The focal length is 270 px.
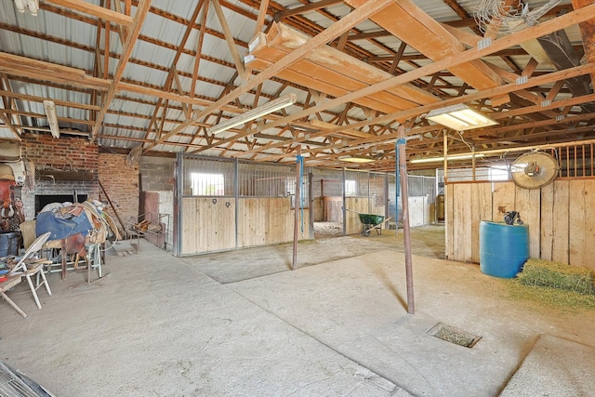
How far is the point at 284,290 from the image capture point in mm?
3719

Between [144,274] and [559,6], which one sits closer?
[559,6]

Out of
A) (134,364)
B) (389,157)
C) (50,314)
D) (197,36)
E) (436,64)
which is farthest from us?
(389,157)

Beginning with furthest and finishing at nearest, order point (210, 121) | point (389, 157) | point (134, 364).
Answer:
point (389, 157) > point (210, 121) > point (134, 364)

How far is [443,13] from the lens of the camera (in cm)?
300

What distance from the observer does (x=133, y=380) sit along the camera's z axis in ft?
6.14

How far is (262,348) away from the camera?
2273 millimetres

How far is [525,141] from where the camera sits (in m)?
8.30

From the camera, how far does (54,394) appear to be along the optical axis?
173cm

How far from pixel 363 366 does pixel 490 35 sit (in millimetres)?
2725

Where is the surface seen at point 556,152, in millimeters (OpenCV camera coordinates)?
(4966, -892, 5117)

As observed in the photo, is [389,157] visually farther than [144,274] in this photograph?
Yes

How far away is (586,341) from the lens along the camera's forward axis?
2.37 metres

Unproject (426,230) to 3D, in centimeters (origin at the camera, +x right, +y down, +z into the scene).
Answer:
(523, 128, 1084)

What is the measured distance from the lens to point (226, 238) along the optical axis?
6.69 m

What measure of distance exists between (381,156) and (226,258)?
670cm

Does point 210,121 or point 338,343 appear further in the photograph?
point 210,121

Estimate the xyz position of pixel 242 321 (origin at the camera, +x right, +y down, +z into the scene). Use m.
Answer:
(-0.58, 1.28, 2.78)

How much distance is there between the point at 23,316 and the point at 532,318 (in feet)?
17.7

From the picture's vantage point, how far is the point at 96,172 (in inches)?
279

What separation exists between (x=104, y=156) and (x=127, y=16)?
724 cm

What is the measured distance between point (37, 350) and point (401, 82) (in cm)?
411

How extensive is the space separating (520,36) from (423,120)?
4.53 meters
